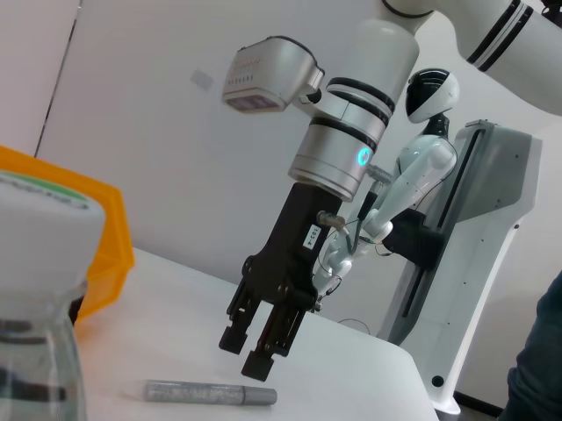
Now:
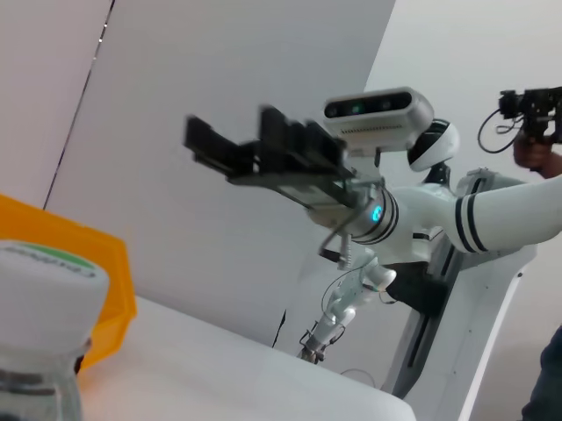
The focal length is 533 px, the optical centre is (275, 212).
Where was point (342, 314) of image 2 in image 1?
[339, 266]
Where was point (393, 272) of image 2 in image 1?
[390, 224]
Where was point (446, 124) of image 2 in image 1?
[446, 73]
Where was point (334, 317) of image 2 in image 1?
[330, 268]
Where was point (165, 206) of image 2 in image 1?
[160, 156]
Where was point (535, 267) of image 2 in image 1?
[530, 220]
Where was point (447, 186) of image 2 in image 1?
[445, 137]
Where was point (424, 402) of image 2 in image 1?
[418, 351]
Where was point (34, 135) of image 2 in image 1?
[21, 80]
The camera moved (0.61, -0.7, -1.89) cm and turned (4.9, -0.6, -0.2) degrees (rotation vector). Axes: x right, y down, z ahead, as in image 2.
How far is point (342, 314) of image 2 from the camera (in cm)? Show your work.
In image 1: (339, 266)
Lens distortion: small
Corrected for the turn = (339, 266) rotated by (-4.9, 0.6, 0.2) degrees = (345, 313)
Disparity in x = 345 - 342 = 3 px, too small to triangulate
Estimated depth ≈ 191.5 cm
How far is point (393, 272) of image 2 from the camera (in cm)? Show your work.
In image 1: (390, 224)
Lens distortion: small
Corrected for the turn = (390, 224) rotated by (-4.9, 0.6, 0.2) degrees = (396, 270)
Disparity in x = 396 - 393 = 3 px, too small to triangulate
Estimated depth ≈ 187.7 cm
